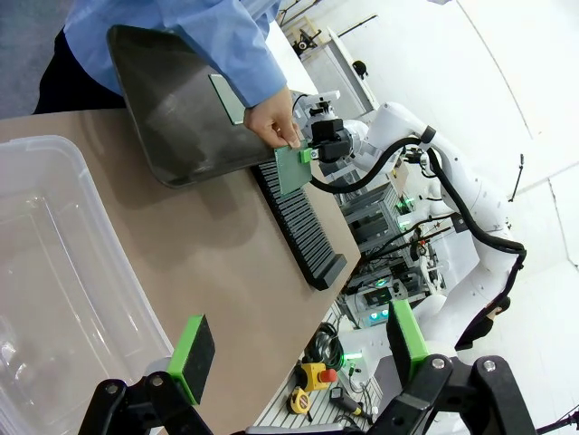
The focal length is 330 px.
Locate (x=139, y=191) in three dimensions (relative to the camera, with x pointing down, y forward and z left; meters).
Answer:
(-0.050, 0.493, 0.243)

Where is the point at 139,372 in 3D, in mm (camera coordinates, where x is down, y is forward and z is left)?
(196, 366, 195)

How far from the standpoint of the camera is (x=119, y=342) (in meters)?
0.361

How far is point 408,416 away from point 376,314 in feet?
10.038

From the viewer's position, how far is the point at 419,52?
3.512 meters

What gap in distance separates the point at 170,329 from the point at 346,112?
12.283ft

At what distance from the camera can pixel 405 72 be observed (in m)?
3.674

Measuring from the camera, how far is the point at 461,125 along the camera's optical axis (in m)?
3.595

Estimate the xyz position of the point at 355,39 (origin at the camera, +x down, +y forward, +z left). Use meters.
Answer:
(-2.390, 3.778, -0.867)

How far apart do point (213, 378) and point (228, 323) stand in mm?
106

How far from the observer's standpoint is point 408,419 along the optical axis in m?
0.077

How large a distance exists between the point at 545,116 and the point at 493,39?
115.6cm

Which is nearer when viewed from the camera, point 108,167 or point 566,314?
point 108,167

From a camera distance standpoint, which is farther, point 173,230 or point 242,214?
point 242,214

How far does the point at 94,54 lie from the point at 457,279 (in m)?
2.809

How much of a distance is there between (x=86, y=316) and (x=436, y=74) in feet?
14.027

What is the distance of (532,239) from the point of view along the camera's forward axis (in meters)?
3.602

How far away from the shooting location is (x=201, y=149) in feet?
1.903

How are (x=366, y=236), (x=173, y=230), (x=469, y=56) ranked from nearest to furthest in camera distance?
(x=173, y=230) < (x=366, y=236) < (x=469, y=56)

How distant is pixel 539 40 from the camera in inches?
108.47

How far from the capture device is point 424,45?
11.335ft

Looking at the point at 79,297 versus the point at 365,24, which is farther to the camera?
the point at 365,24

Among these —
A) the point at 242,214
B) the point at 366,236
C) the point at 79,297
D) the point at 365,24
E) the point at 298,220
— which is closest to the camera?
the point at 79,297
